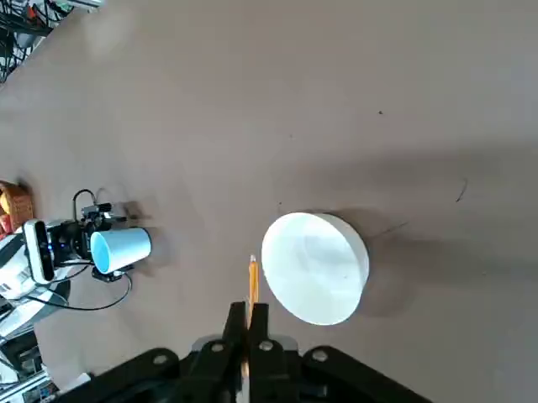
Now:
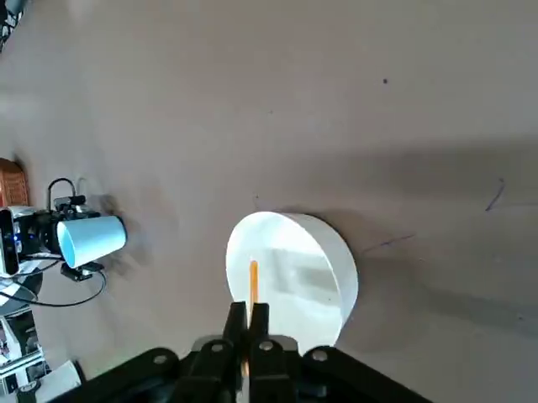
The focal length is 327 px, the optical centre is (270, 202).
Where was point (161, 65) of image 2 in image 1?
[186, 97]
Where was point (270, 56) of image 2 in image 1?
[287, 92]
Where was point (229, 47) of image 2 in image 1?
[251, 84]
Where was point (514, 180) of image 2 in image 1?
[474, 179]
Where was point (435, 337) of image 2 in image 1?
[429, 296]
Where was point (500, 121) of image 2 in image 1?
[462, 140]
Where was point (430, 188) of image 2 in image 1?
[418, 188]
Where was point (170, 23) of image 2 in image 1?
[194, 63]
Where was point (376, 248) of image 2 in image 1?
[381, 235]
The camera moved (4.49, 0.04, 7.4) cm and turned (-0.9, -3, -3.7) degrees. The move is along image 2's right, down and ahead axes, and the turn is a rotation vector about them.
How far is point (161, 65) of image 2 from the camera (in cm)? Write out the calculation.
Same point in image 1: (186, 97)
Lens distortion: small
Without the rotation = (186, 97) rotated by (0.9, 3, 3.7) degrees = (211, 88)
Shift in x = 211 - 161 = 50 px
Pixels from centre = 211 - 270 = -59 px
Depth = (focal length × move right - pixels from centre × move ahead) / shift = (327 × 4.49 - (-59) × 7.4) / 50 = (1468.23 - (-436.6)) / 50 = 1904.83 / 50 = 38.1 cm
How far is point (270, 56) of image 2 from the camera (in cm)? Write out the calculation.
Same point in image 1: (287, 92)
Lens distortion: small
Without the rotation = (287, 92) rotated by (0.9, 3, 3.7) degrees = (312, 88)
Shift in x = 312 - 270 = 42 px
Pixels from centre = 312 - 270 = 42 px
Depth = (focal length × move right - pixels from centre × move ahead) / shift = (327 × 4.49 - 42 × 7.4) / 42 = (1468.23 - 310.8) / 42 = 1157.43 / 42 = 27.6 cm
